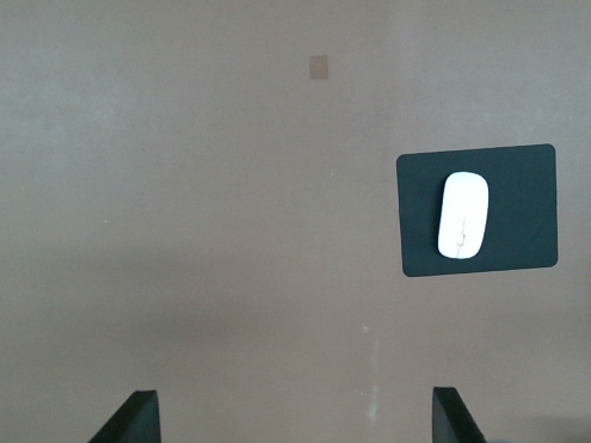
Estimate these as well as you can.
14 centimetres: is the mouse wider than that? Return a boolean.

false

What size is the mouse along its longest edge? Round it. Don't use digits.

eleven centimetres

